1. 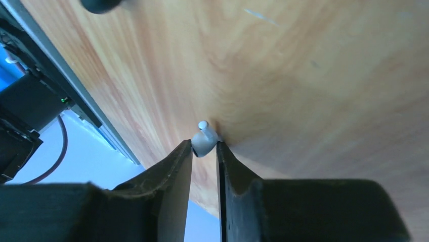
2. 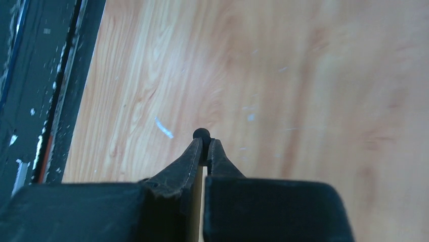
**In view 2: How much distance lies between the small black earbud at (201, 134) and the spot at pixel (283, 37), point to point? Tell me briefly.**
Approximately 18.5 cm.

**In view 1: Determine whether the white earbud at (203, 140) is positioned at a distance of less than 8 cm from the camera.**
nope

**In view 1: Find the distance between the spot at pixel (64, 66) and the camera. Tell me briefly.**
It's roughly 23.3 cm from the lens.

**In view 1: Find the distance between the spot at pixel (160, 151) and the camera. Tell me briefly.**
It's about 28.2 cm away.

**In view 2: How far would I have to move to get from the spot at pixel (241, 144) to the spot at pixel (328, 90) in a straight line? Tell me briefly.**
About 12.3 cm, straight-line.

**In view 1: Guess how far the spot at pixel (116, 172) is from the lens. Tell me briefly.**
Maybe 56.3 cm.

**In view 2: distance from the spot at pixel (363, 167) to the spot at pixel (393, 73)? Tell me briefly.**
~11.8 cm

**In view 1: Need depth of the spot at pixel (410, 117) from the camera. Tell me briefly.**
It's about 6.1 cm away.

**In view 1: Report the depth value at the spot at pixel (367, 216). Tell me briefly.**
3.0 cm.

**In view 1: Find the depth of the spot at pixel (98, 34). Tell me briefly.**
Around 13.0 cm.

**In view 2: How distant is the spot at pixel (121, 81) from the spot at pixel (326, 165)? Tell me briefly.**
Around 27.1 cm, point to point.

